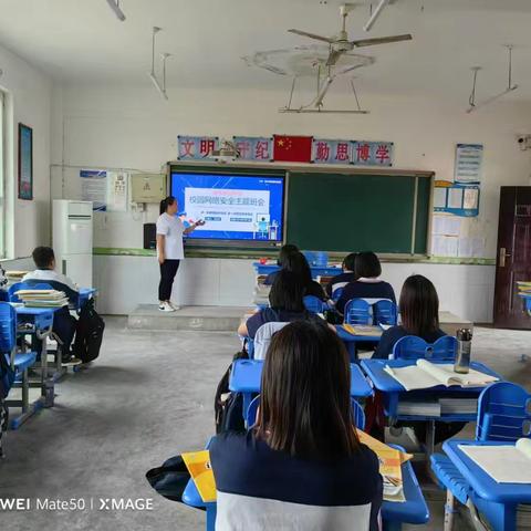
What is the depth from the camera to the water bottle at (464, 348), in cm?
247.1
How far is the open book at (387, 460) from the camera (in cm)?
152.8
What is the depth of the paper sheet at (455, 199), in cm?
778.9
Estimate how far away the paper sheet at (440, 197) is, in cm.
775.4
